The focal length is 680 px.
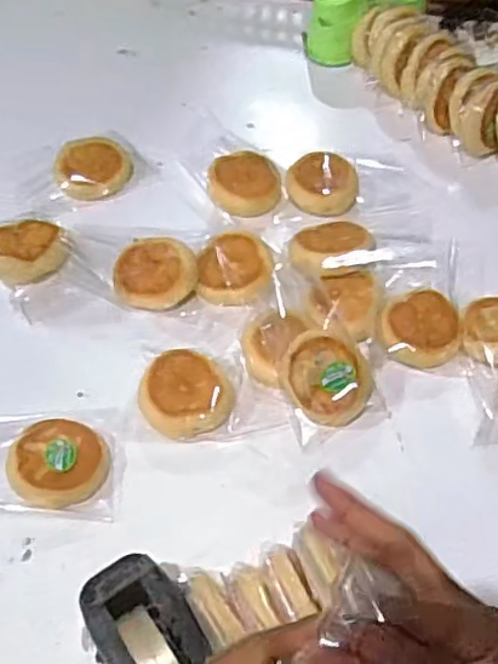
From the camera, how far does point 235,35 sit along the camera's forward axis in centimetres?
113.4

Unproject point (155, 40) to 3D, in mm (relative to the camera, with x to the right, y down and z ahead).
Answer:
(-151, -473, 1139)

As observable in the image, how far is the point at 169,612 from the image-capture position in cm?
53.4

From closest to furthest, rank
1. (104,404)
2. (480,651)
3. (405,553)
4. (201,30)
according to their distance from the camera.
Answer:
(480,651) < (405,553) < (104,404) < (201,30)

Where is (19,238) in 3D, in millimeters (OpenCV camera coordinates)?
(-289, -118, 877)

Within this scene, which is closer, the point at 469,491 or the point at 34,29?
the point at 469,491

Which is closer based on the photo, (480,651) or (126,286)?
(480,651)

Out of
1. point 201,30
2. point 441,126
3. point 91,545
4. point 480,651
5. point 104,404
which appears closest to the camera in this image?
point 480,651

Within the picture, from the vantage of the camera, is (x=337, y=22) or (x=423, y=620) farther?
(x=337, y=22)

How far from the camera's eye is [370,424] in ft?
2.388

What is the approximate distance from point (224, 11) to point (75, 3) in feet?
0.841

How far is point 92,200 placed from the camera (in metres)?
0.910

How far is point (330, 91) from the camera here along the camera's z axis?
1.046 m

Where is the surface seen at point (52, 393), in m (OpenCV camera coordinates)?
(-0.223, 0.070, 0.782)

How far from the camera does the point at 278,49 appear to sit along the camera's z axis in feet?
3.663

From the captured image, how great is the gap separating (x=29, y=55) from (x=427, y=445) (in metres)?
0.878

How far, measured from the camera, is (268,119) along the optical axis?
1.013 metres

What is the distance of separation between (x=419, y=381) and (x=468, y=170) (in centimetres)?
35.8

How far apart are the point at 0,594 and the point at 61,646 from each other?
80mm

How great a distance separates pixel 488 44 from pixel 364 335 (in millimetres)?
634

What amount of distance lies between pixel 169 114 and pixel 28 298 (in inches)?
14.67

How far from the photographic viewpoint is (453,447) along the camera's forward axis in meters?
0.709

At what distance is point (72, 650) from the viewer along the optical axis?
61.2 cm
